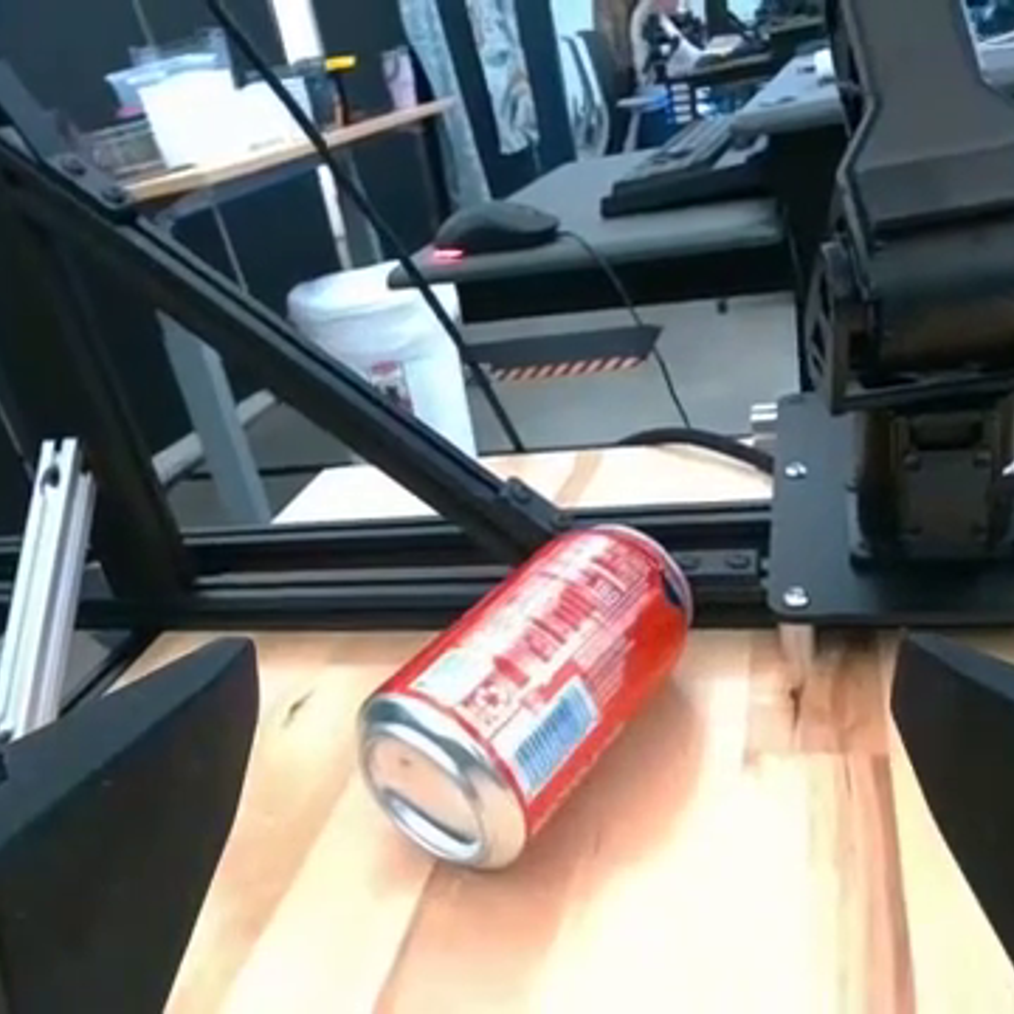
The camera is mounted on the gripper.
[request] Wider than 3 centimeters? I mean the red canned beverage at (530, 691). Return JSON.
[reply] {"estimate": true}
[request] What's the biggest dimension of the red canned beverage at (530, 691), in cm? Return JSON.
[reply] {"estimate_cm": 12.5}
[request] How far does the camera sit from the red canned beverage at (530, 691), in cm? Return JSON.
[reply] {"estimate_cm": 26.3}
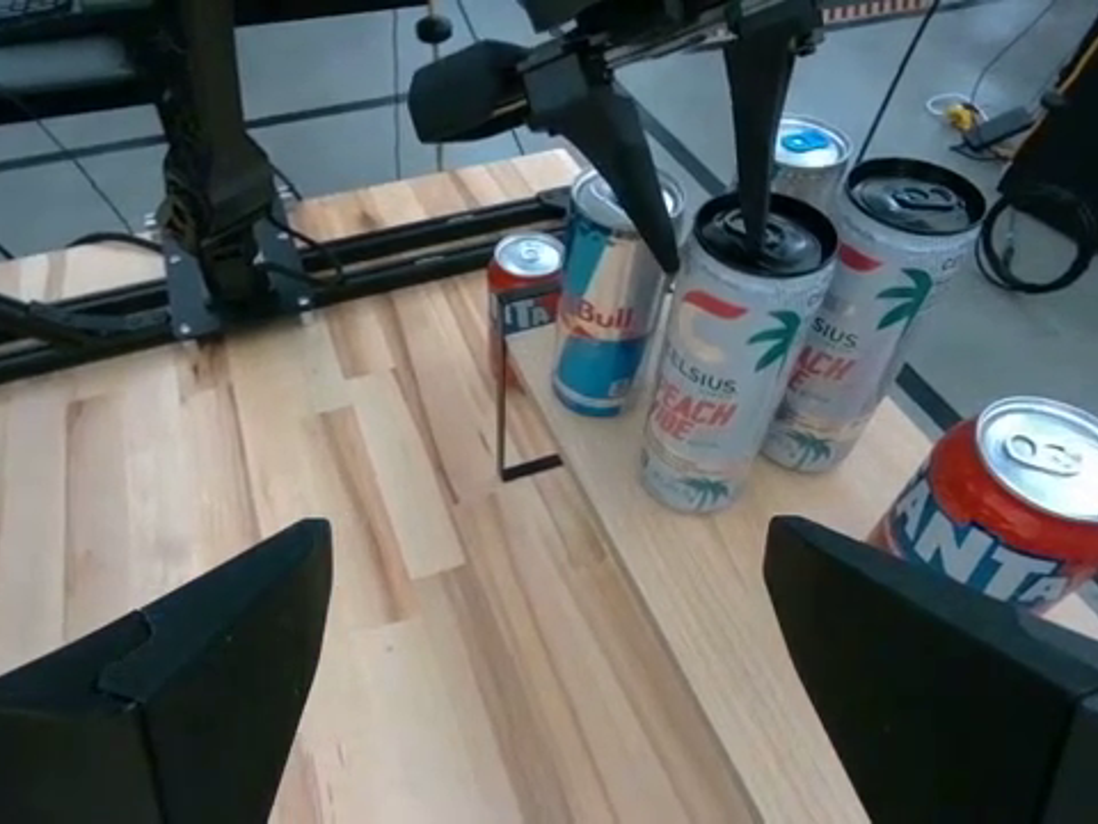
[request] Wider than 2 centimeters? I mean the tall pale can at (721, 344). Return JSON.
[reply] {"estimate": true}
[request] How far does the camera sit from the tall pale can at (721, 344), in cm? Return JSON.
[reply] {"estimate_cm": 28.4}
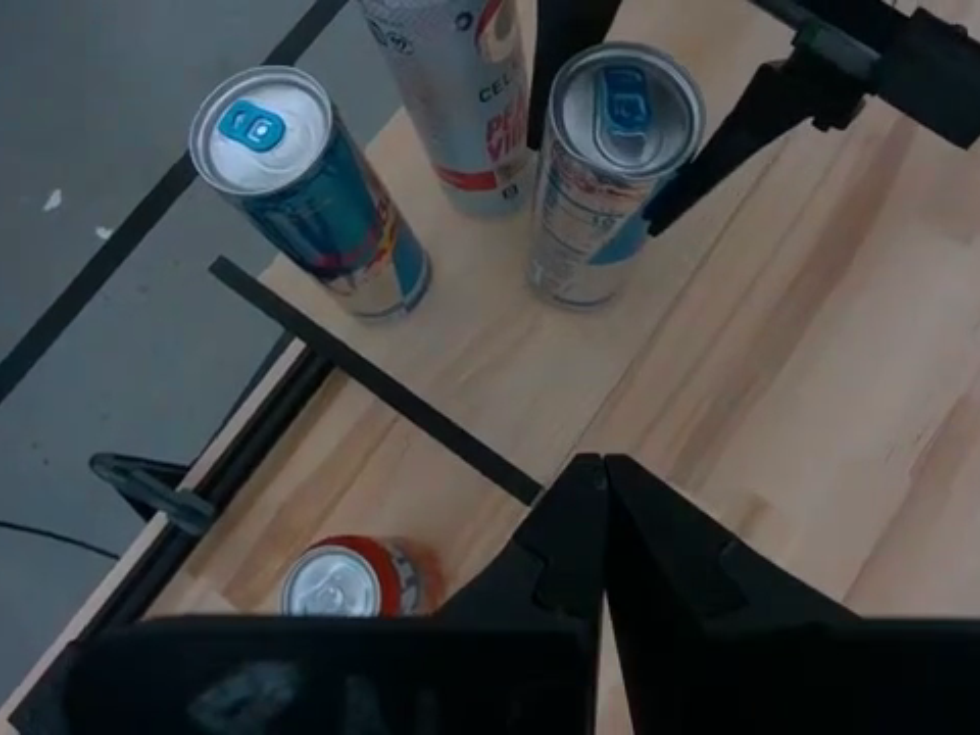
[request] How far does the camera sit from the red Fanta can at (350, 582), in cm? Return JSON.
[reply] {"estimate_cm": 33.9}
